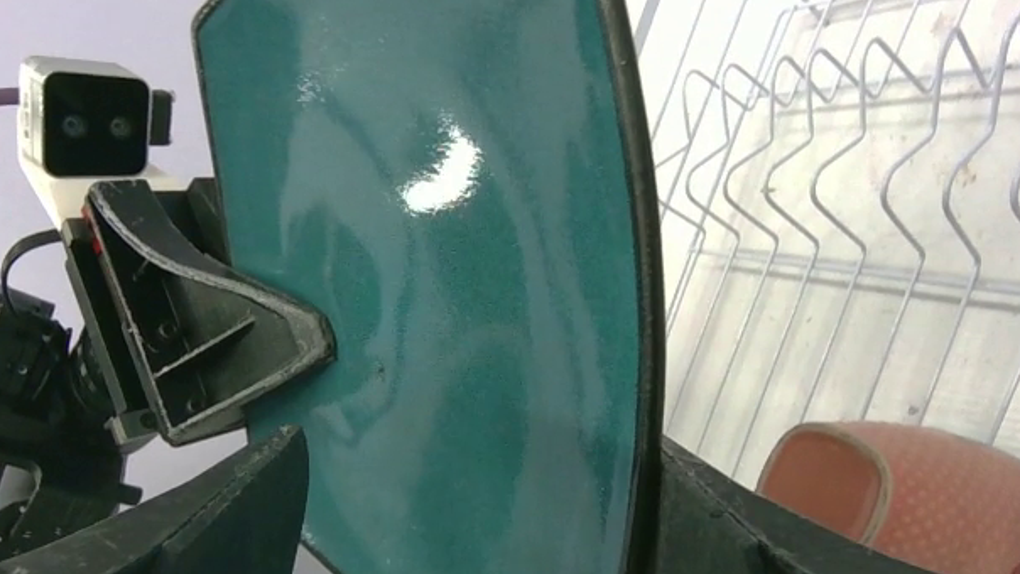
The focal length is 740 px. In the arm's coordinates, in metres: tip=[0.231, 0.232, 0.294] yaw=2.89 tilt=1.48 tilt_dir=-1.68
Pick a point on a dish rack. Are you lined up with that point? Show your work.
Dish rack: pixel (924, 113)
Where the gripper would land if lowered vertically: (514, 455)
Gap right in the picture ≈ 0.017 m
Gap up in the picture ≈ 0.260 m
Picture right, in the arm's axes = (cos(yaw), sin(yaw)) = (cos(2.89), sin(2.89)) = (-0.969, 0.249)
Picture up, in the arm's axes = (-sin(yaw), cos(yaw)) = (-0.249, -0.969)
Move = gap right · picture right + gap up · picture up = 0.017 · (-0.969, 0.249) + 0.260 · (-0.249, -0.969) = (-0.081, -0.248) m
Target = tip + move = (0.231, 0.232) + (-0.081, -0.248) = (0.150, -0.016) m
Distance to move = √((-0.081)² + (-0.248)²) = 0.261 m
Lined up (within 0.02 m)? 0.261 ≥ 0.02, so no
